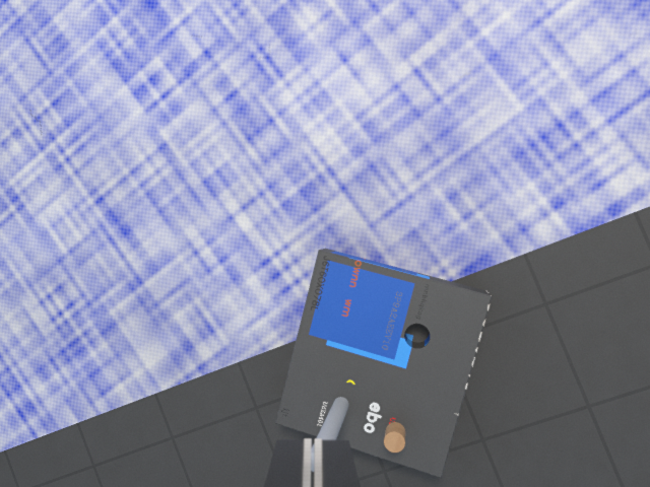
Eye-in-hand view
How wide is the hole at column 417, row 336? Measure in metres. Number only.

0.010

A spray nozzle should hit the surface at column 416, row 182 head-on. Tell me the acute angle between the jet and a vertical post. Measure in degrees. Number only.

0

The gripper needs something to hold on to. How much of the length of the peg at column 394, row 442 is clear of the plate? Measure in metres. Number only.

0.009

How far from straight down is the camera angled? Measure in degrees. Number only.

10

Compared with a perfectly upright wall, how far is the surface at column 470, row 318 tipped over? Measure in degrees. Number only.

90

